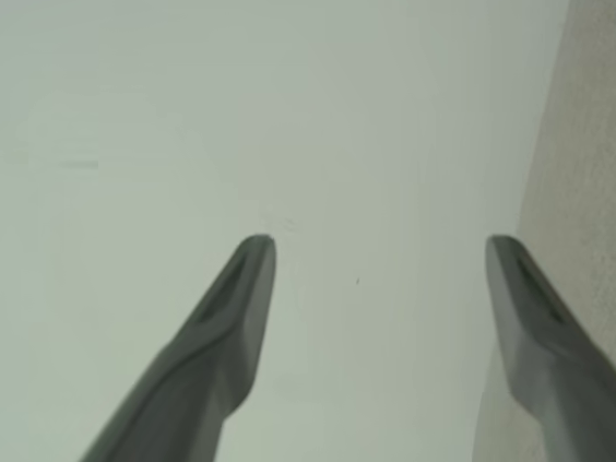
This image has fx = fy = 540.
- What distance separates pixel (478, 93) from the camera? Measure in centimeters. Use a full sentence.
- The camera is separated from pixel (478, 93) by 58.1 centimeters.
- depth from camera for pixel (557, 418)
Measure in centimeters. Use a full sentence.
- In this image, the depth of pixel (557, 418) is roughly 7.2 centimeters.
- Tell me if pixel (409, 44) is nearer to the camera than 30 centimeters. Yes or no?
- No
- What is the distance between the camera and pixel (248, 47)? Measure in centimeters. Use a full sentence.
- The range from the camera to pixel (248, 47) is 58.9 centimeters.
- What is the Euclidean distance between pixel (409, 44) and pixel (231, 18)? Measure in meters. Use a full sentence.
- The straight-line distance between pixel (409, 44) and pixel (231, 18) is 0.190 meters.
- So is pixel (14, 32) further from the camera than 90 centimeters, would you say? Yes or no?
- No
